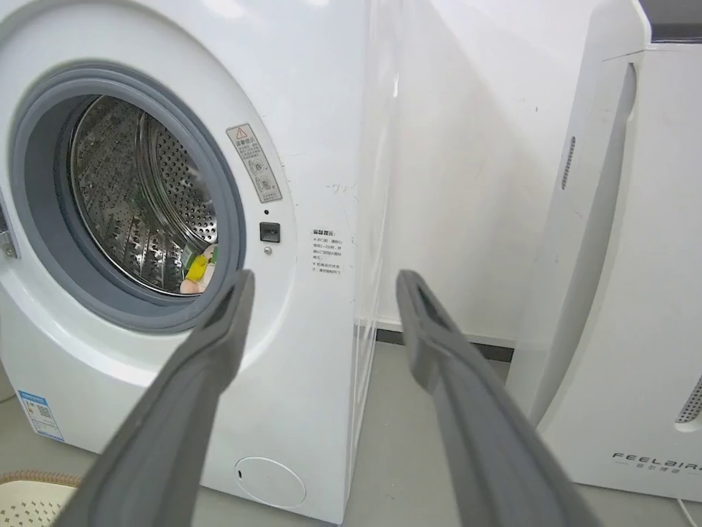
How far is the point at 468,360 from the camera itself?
81 millimetres

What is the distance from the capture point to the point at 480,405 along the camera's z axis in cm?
7.2

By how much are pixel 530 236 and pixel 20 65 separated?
90.0cm

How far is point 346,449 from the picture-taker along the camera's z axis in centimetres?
47.8

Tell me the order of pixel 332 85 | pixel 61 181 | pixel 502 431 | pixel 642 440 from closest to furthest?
pixel 502 431 < pixel 332 85 < pixel 61 181 < pixel 642 440

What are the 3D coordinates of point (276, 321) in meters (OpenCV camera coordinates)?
(-0.088, 0.068, 0.420)

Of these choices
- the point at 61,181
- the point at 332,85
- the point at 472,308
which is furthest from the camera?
the point at 472,308

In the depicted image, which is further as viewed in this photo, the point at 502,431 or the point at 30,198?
the point at 30,198

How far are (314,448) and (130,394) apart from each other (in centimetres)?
28.6

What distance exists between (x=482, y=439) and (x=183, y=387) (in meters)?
0.058

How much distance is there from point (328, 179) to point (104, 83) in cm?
26.3

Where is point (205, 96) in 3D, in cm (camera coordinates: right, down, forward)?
(-14.3, -16.5, 34.1)

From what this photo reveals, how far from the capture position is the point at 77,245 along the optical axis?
518 mm

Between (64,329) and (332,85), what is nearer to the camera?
(332,85)

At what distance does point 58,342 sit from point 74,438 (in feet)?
0.762

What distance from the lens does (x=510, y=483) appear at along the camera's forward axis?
2.32 inches

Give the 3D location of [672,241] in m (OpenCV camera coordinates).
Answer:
(0.377, -0.026, 0.444)

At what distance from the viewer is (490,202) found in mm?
800

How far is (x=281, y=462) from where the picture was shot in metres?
0.505

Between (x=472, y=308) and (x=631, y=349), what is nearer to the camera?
(x=631, y=349)

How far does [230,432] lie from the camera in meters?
0.501

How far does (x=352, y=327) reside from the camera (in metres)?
0.393

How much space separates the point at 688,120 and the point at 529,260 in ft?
1.518
